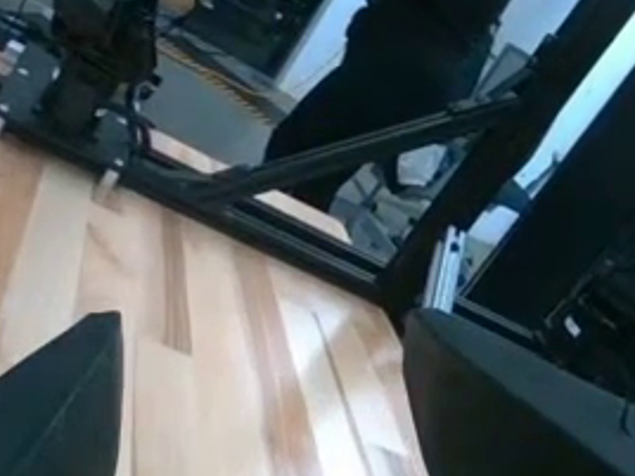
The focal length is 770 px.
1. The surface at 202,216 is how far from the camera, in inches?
28.6 inches
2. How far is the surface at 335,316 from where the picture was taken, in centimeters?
72.7 centimeters
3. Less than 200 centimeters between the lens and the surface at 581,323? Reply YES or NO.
YES
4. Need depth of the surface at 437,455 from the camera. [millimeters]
100 millimeters
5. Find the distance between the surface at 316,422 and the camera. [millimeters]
552 millimeters
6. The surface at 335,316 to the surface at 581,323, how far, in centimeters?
34.2 centimeters
